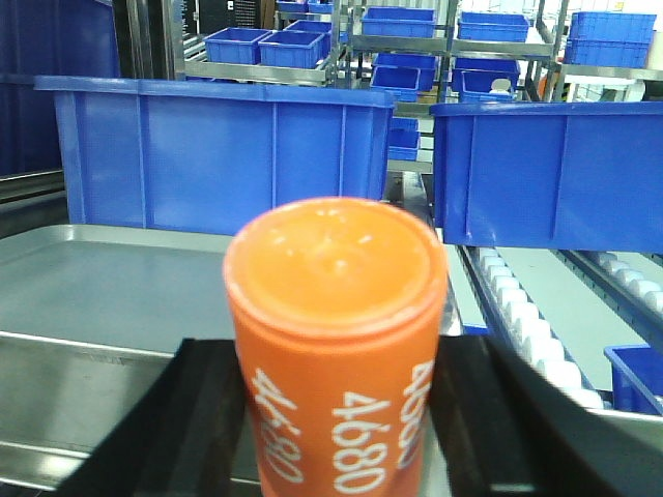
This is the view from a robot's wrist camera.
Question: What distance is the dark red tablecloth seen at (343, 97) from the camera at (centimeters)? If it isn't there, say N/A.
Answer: N/A

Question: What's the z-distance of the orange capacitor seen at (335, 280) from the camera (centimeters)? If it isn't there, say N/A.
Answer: 9.1 cm

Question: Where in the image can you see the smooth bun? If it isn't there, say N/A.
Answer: N/A

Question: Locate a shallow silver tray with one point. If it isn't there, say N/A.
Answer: (104, 280)

